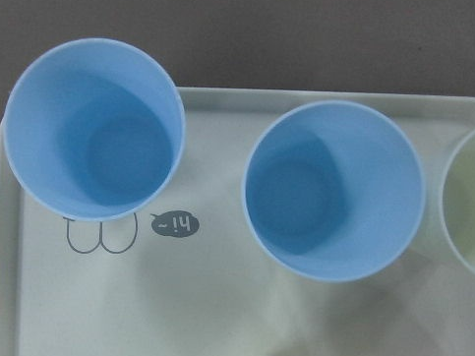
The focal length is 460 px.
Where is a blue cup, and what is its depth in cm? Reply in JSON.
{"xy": [332, 184], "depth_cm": 26.7}
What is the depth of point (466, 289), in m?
0.275
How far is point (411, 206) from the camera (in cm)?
19.6
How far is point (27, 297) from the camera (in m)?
0.274
